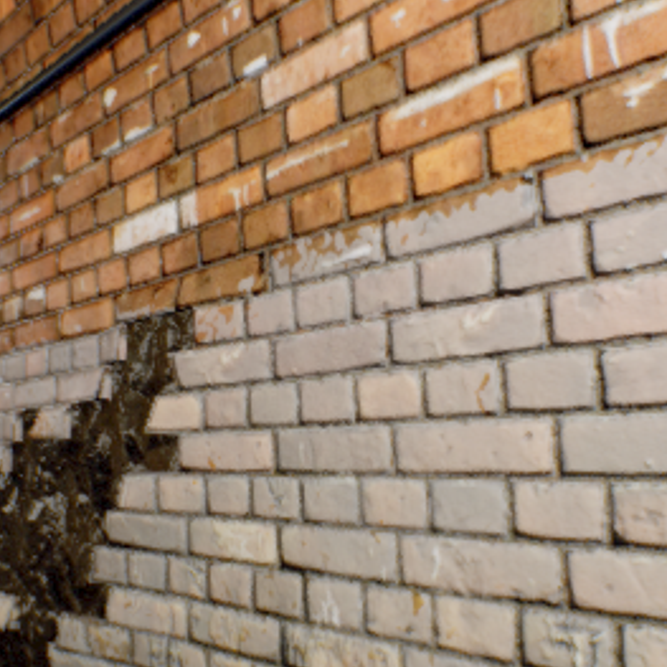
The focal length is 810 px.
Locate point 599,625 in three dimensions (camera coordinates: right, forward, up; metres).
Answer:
(0.36, 1.12, -0.40)

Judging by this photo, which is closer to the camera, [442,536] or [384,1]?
[442,536]

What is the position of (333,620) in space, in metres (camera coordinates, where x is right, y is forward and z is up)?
(0.00, 1.48, -0.53)

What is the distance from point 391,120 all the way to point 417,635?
88 cm

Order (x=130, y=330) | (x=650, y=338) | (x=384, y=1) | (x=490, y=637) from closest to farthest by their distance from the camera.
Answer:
(x=650, y=338)
(x=490, y=637)
(x=384, y=1)
(x=130, y=330)

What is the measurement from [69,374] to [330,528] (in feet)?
3.48

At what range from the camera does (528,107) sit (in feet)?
4.08

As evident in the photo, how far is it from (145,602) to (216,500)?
367 mm

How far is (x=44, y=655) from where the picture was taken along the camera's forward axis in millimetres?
2259

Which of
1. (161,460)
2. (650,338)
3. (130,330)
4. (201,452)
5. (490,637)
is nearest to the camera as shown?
(650,338)

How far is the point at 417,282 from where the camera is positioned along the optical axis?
1.38 meters

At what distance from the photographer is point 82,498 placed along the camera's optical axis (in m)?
2.16

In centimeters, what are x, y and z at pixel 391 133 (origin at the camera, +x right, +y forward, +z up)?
(10, 144, 35)

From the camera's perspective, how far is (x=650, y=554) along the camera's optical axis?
1.07m

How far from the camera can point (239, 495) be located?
1.69m

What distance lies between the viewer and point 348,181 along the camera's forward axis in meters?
1.51

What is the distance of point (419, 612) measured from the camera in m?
1.34

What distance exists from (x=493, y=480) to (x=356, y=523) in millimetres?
308

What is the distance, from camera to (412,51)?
1409 mm

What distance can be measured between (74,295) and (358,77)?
45.3 inches

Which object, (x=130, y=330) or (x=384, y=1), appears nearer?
(x=384, y=1)

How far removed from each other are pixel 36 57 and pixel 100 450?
1.20m

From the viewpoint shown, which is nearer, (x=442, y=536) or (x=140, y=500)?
(x=442, y=536)
